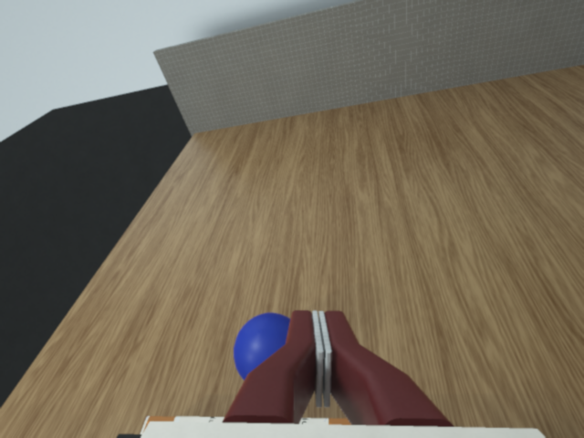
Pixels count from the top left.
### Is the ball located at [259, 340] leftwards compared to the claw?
yep

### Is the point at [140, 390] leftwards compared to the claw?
yep

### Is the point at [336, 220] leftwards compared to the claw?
nope

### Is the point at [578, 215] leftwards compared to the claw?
nope

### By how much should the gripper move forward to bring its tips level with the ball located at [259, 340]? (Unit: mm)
135 mm

